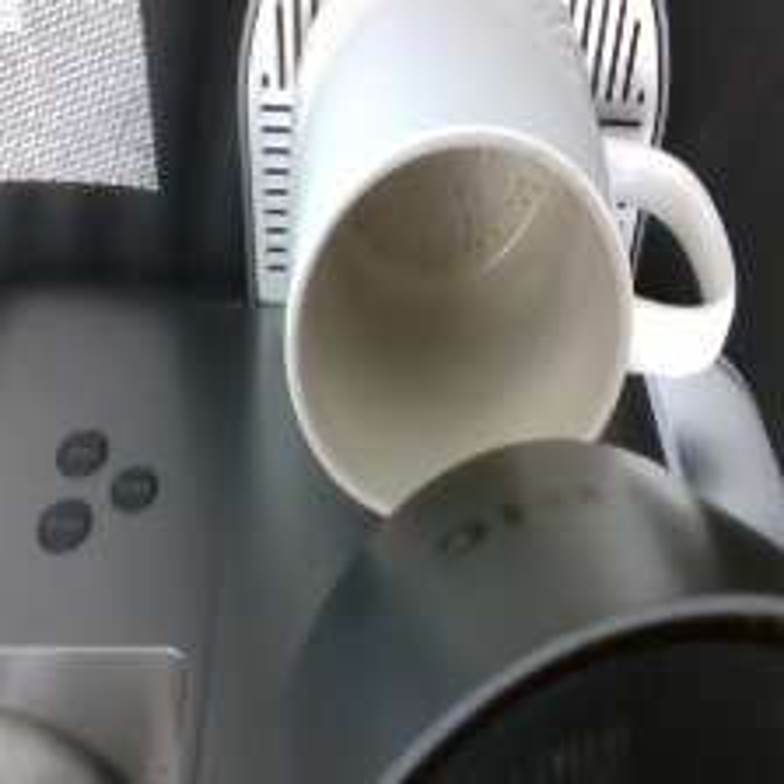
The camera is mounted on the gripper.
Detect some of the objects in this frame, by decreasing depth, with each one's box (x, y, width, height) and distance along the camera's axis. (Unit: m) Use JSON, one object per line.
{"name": "white textured cloth", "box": [0, 0, 158, 189], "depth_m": 0.321}
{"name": "white mug", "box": [287, 0, 448, 514], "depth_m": 0.316}
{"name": "white slotted drip tray", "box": [245, 0, 423, 304], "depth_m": 0.293}
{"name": "gray coffee machine", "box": [0, 0, 784, 784], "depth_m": 0.272}

